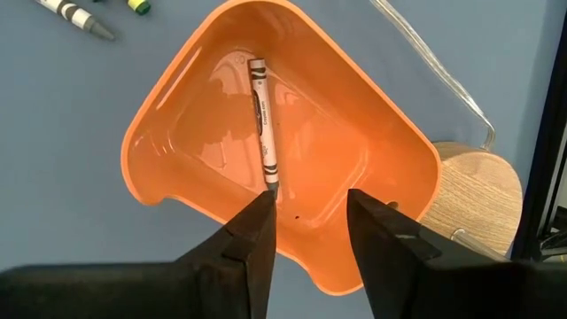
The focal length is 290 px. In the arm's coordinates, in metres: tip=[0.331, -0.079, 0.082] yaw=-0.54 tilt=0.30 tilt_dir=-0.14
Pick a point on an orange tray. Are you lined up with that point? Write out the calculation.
Orange tray: at (221, 105)
Going straight down, the gripper lands at: (266, 159)
Offset right in the image ≈ -0.025 m
Offset up in the image ≈ 0.034 m
Image right, in the arm's axes = (cos(yaw), sin(yaw)) = (cos(-0.54), sin(-0.54)) = (0.858, -0.514)
Image up, in the arm's axes = (-sin(yaw), cos(yaw)) = (0.514, 0.858)
Move = offset right · image right + offset up · image up = -0.025 · (0.858, -0.514) + 0.034 · (0.514, 0.858) = (-0.004, 0.042) m
Target = tip + move = (0.331, -0.079) + (-0.004, 0.042) = (0.327, -0.037) m
Distance to move = √((-0.004)² + 0.042²) = 0.042 m
Lined up (within 0.02 m)? 0.042 ≥ 0.02, so no
